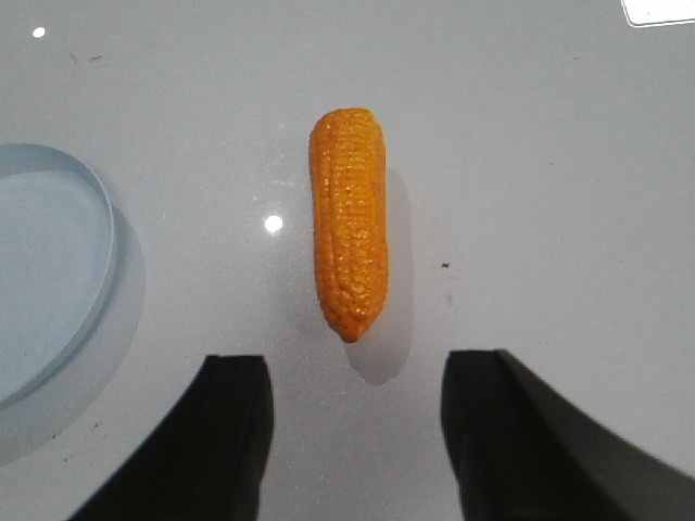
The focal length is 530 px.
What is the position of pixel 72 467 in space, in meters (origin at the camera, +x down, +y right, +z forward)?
(0.113, -0.140, 0.278)

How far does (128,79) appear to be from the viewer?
402 mm

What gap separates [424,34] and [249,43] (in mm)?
130

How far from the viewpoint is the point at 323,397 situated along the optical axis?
279mm

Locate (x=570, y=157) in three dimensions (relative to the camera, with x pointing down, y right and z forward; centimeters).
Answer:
(-5.4, 13.7, 32.5)

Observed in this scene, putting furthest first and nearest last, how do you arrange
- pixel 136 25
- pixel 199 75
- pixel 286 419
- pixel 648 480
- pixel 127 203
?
pixel 136 25, pixel 199 75, pixel 127 203, pixel 286 419, pixel 648 480

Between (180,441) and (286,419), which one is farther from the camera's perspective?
(286,419)

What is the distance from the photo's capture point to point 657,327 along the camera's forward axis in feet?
0.899

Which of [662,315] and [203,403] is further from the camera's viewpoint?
[662,315]

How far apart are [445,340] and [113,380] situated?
0.600 feet

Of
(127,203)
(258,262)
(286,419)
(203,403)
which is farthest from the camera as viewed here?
(127,203)

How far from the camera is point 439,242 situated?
310 mm

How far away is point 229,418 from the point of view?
0.291 ft

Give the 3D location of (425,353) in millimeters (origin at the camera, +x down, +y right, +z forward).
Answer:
(56, 43, 282)

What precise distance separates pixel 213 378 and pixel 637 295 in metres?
0.255

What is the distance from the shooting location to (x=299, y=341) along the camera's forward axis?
294 mm

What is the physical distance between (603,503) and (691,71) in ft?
1.191

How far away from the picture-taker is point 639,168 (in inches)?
12.43

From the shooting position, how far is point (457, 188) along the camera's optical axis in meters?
0.325

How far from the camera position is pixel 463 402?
95mm

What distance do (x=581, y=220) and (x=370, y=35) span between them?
0.201 meters

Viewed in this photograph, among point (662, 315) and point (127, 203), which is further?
point (127, 203)

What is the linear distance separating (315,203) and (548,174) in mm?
143
